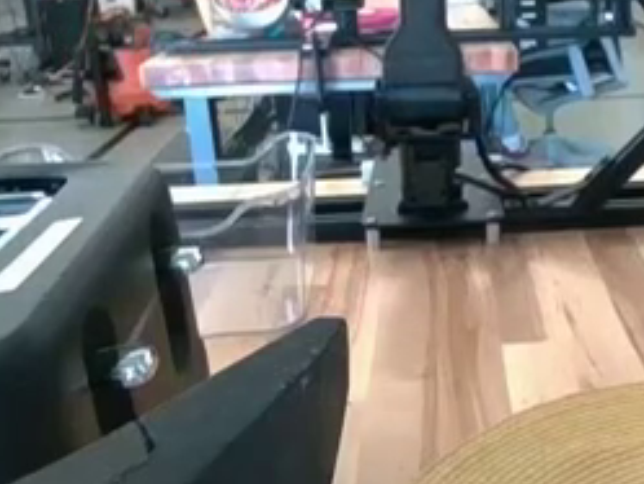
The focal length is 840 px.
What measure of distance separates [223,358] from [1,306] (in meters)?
0.31

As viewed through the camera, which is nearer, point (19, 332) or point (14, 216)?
point (19, 332)

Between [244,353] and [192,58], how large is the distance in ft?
4.55

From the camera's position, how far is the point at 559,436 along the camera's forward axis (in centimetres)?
46.3

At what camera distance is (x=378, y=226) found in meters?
0.77

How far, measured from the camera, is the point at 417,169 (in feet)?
2.48

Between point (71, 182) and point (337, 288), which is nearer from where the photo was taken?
point (71, 182)

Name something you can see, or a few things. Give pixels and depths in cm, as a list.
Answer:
- table (472, 314): 62.5 cm

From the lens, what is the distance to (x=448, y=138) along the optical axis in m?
0.74

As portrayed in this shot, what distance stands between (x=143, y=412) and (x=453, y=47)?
446 mm

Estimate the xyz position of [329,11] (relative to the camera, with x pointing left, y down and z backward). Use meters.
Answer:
(-0.022, -0.524, -1.934)

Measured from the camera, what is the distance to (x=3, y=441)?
28.4 cm

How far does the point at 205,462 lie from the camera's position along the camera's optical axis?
7.1 centimetres

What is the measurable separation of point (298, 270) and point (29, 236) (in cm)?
36.9

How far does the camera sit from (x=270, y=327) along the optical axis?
2.110ft

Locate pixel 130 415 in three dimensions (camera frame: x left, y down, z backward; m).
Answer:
(0.070, 0.065, -0.342)

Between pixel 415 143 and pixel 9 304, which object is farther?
pixel 415 143

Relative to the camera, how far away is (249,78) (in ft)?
6.16
